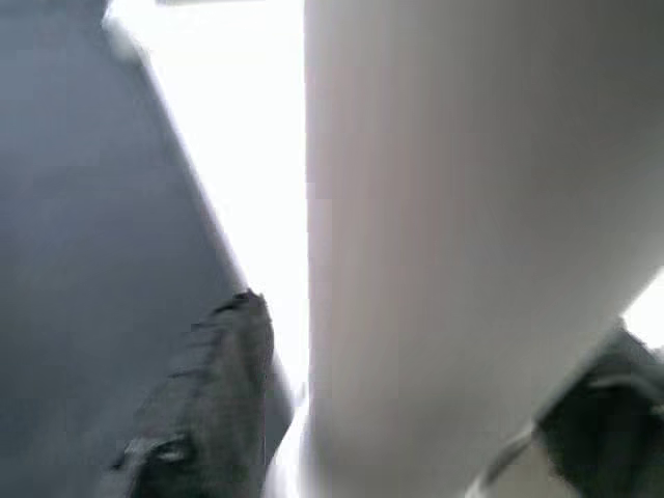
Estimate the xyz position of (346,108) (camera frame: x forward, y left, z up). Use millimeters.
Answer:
(46, -1, 15)

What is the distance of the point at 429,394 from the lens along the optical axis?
0.060 m

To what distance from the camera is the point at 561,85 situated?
1.61 inches

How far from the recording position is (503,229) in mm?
45

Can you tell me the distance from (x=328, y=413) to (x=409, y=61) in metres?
0.060

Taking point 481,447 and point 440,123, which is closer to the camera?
point 440,123

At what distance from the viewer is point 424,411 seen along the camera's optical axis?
0.063 meters

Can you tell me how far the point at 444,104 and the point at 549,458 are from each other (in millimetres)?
64

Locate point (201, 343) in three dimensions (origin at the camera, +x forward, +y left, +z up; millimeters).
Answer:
(72, 23, -17)

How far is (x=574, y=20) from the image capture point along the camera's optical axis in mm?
38

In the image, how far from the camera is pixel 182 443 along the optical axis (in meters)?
0.057

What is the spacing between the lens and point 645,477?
62mm

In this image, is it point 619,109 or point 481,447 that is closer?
point 619,109

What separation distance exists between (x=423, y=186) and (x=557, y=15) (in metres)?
0.020

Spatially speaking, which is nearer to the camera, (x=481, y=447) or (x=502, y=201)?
(x=502, y=201)

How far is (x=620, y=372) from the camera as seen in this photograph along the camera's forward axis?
6.1 cm

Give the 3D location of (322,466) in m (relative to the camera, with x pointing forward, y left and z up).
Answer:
(0.086, 0.002, -0.046)

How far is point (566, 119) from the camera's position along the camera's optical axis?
4.1 centimetres
